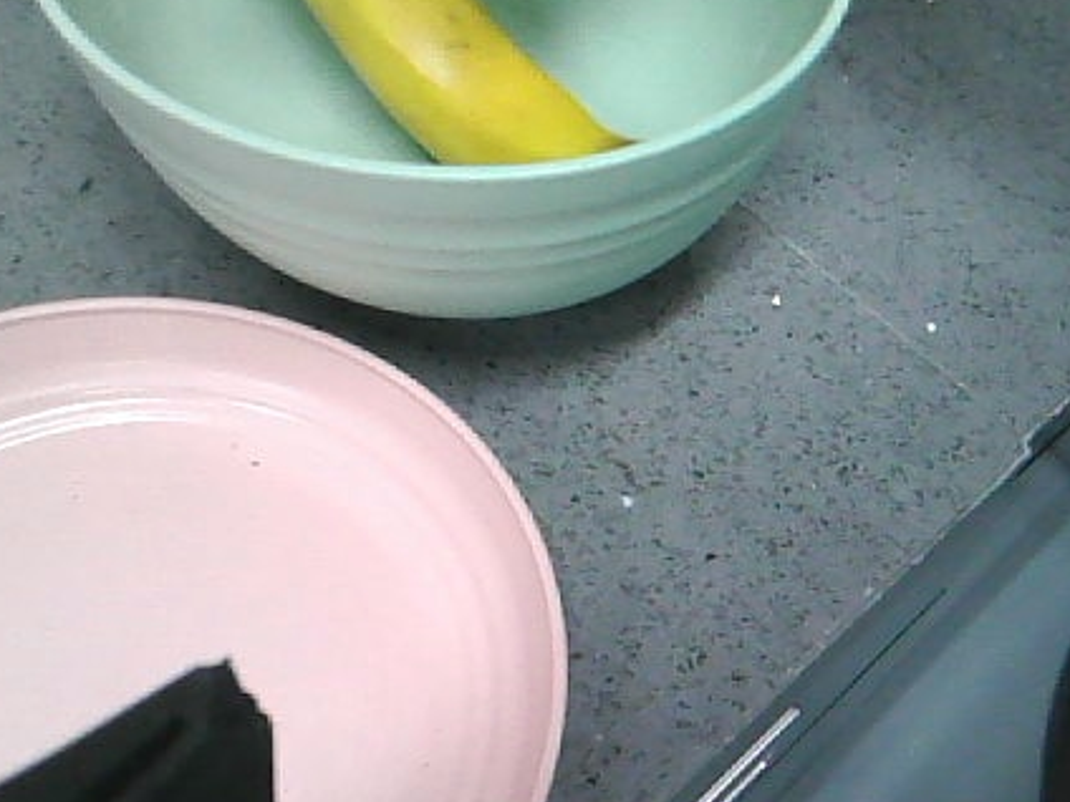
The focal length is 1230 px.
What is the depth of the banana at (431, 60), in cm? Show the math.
Physical size ≈ 3.7 cm
Opposite edges: (384, 105), (483, 11)
Size in the image = √((483 − 384)² + (105 − 11)²) = 137 px
Distance = focal length × physical size ÷ size in the image = 1230 × 3.7 ÷ 137 = 33.2 cm
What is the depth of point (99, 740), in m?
0.09
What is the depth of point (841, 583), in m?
0.33
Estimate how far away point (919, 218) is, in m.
0.41
